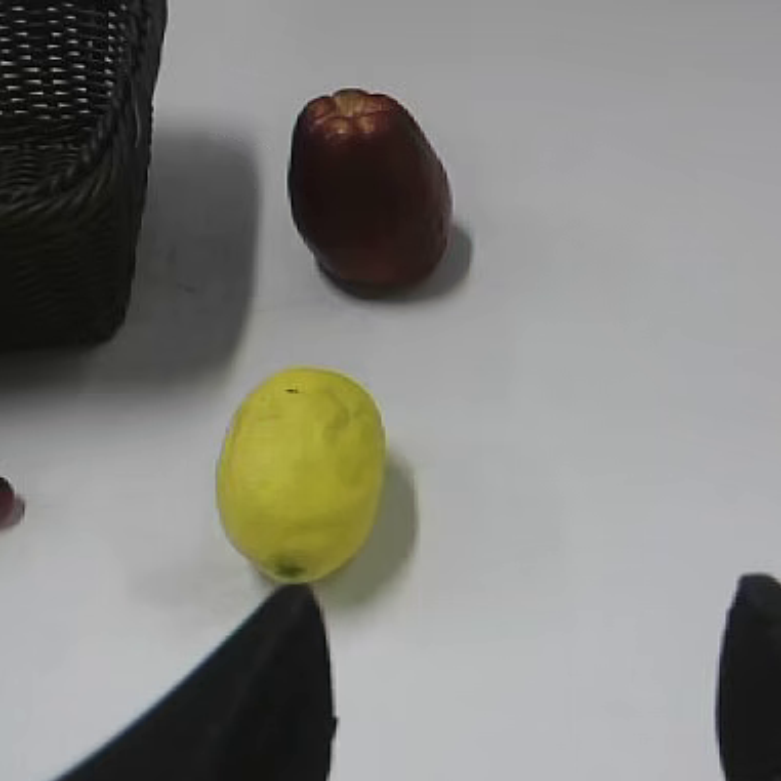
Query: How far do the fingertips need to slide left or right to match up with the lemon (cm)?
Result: Left by 6.7 centimetres
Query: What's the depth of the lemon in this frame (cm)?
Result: 30.6 centimetres
